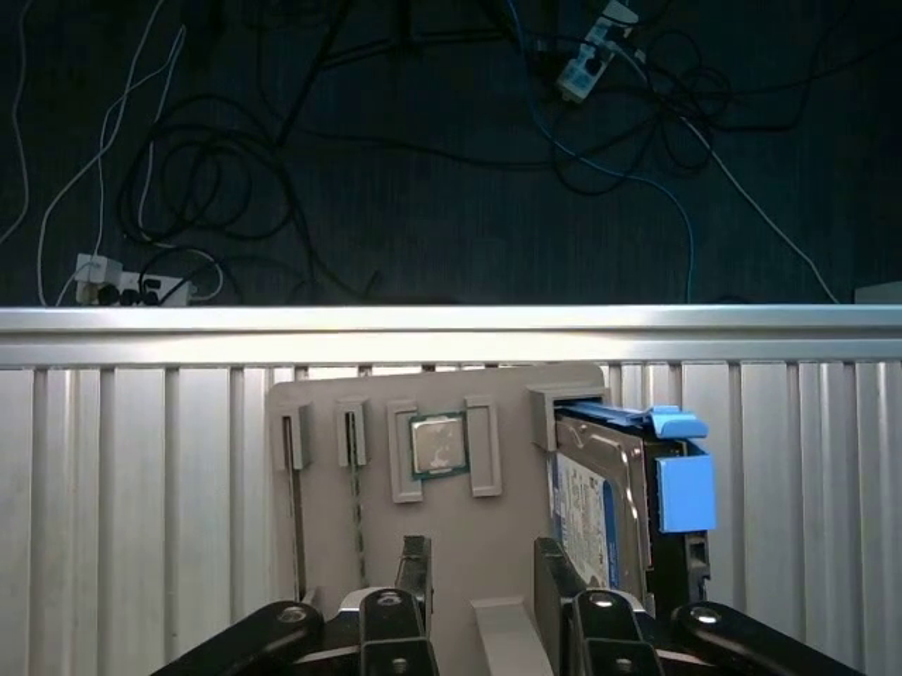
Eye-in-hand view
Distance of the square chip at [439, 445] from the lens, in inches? about 13.1 in
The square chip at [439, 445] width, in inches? about 1.2 in
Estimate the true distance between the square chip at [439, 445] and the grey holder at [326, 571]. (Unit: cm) about 10.3 cm
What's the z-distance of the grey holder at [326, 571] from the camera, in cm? about 33.5 cm
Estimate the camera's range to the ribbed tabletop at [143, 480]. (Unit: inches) about 13.4 in
